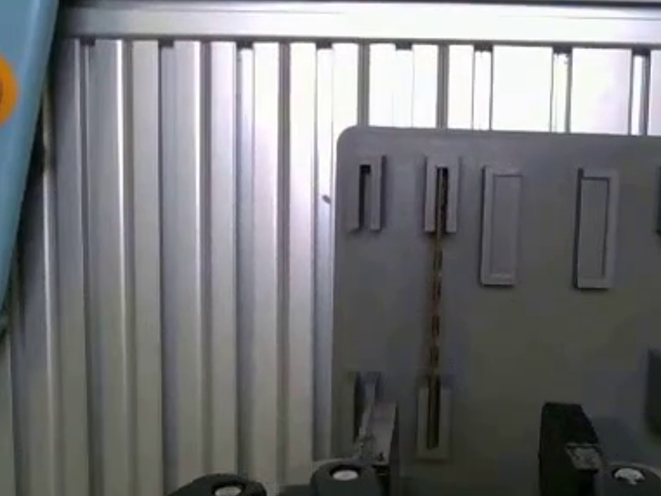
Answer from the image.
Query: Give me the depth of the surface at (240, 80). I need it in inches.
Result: 13.9 inches
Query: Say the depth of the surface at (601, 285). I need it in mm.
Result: 321 millimeters
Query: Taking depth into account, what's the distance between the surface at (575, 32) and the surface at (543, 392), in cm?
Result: 18.2 centimeters
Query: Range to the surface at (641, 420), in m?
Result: 0.333 meters
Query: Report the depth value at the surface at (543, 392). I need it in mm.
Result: 338 millimeters
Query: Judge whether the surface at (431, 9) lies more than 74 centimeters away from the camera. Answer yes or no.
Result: no
